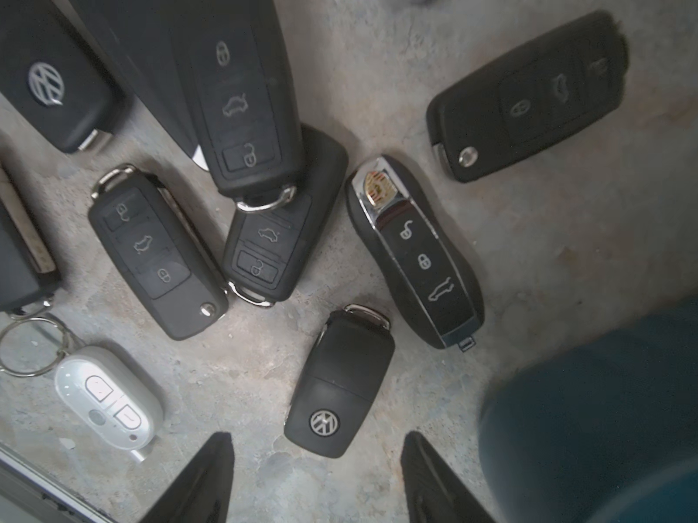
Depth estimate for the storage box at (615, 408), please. 109 mm
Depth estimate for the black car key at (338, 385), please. 129 mm
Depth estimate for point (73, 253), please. 126 mm
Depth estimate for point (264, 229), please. 116 mm
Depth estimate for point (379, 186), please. 120 mm
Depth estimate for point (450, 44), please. 127 mm
